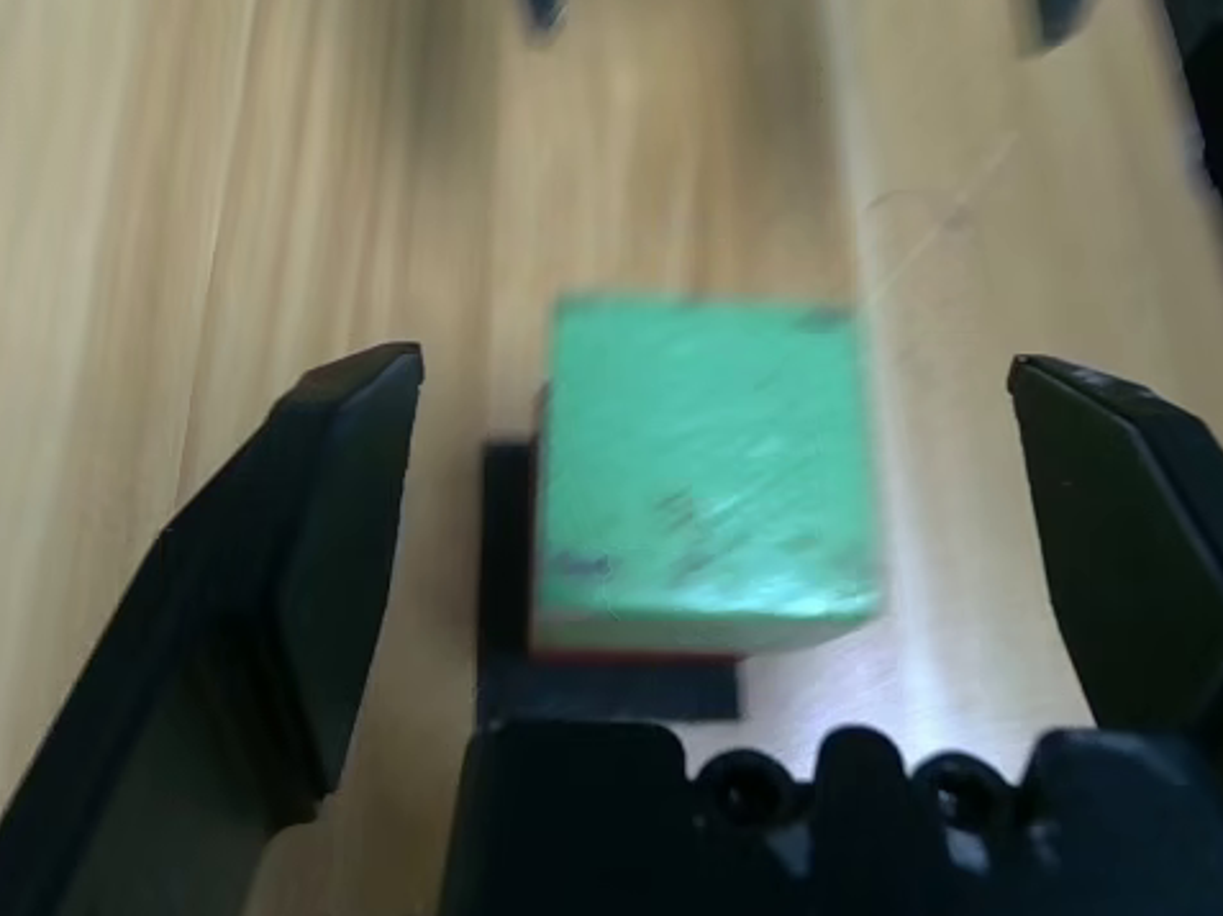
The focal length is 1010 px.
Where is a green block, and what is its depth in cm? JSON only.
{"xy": [706, 481], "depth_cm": 12.7}
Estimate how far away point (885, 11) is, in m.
0.265
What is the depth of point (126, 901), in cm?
6.2
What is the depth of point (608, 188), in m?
0.236
